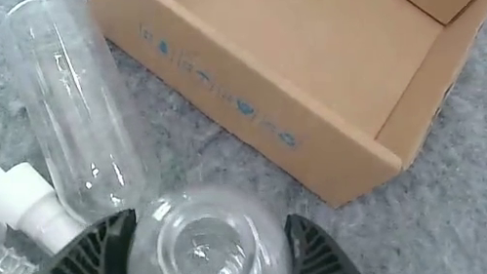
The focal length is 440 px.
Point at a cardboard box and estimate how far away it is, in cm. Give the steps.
Position in the image: (263, 121)
Edges: (135, 59), (465, 59)
Span in pixels = 465 - 135 = 330 px
Physical span: about 15.4 cm
Depth = focal length * physical span / span in pixels = 440 * 15.4 / 330 = 20.5 cm
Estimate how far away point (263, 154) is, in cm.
21.3
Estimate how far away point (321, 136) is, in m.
0.17
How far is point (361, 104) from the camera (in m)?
0.24
